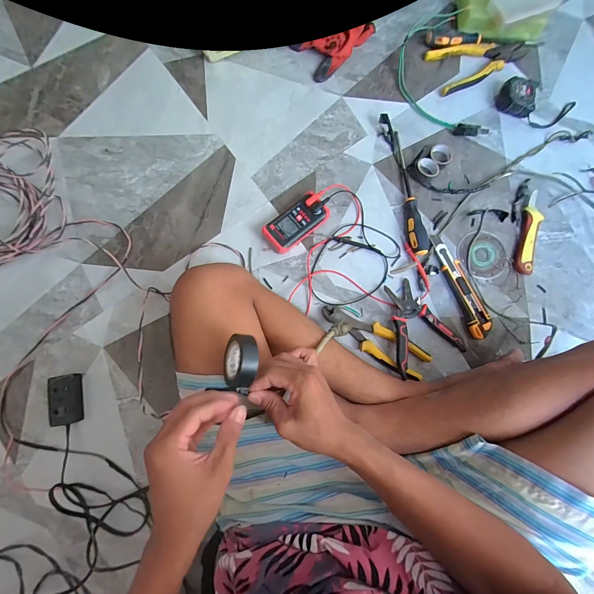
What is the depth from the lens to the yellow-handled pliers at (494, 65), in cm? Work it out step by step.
Opposite edges: (423, 59), (528, 47)
Real size across the view ≈ 21.3 cm
Apparent size = √((528 − 423)² + (59 − 47)²) = 106 px
Focal length ≈ 310 px
Depth = focal length × real size / apparent size = 310 × 21.3 / 106 = 62.3 cm
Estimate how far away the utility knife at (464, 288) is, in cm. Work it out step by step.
Opposite edges: (438, 235), (484, 338)
Real size across the view ≈ 20.2 cm
Apparent size = √((484 − 438)² + (338 − 235)²) = 113 px
Depth = focal length × real size / apparent size = 310 × 20.2 / 113 = 55.4 cm
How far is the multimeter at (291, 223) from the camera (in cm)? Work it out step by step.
Opposite edges: (269, 243), (325, 202)
Real size across the view ≈ 12.6 cm
Apparent size = √((325 − 269)² + (243 − 202)²) = 69 px
Depth = focal length × real size / apparent size = 310 × 12.6 / 69 = 56.6 cm
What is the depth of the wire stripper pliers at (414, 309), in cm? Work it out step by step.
Opposite edges: (383, 286), (465, 351)
Real size across the view ≈ 17.8 cm
Apparent size = √((465 − 383)² + (351 − 286)²) = 105 px
Depth = focal length × real size / apparent size = 310 × 17.8 / 105 = 52.6 cm
